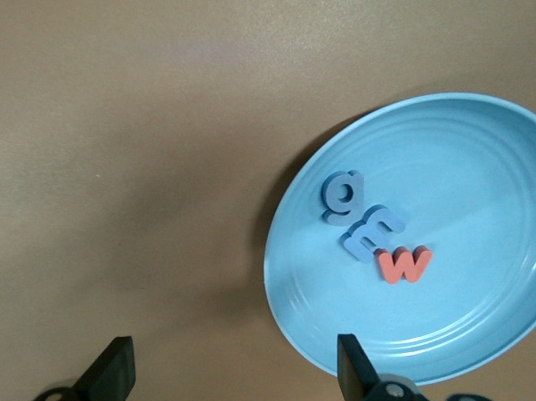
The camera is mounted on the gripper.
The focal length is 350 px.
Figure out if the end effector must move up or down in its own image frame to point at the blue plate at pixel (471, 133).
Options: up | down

up

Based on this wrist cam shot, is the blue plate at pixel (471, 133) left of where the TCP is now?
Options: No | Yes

No

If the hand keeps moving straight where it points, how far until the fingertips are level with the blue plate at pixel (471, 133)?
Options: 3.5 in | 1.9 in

1.9 in

